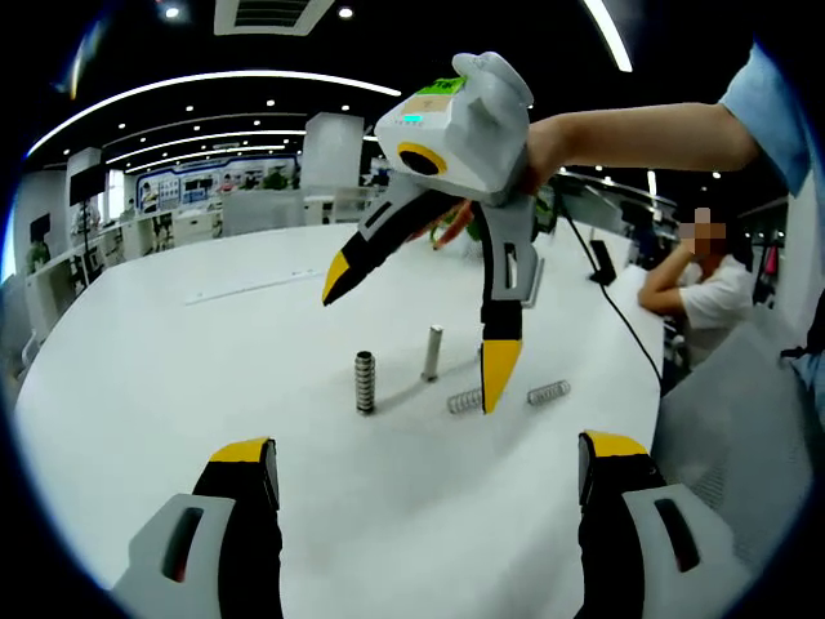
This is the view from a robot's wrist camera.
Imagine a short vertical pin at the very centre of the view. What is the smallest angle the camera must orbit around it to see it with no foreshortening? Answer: 25°.
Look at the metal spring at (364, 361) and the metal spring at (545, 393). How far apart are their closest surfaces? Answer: 0.145 m.
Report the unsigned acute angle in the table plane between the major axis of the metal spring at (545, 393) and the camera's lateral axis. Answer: 18°.
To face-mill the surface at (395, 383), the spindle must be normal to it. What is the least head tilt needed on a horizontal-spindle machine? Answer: 90°.
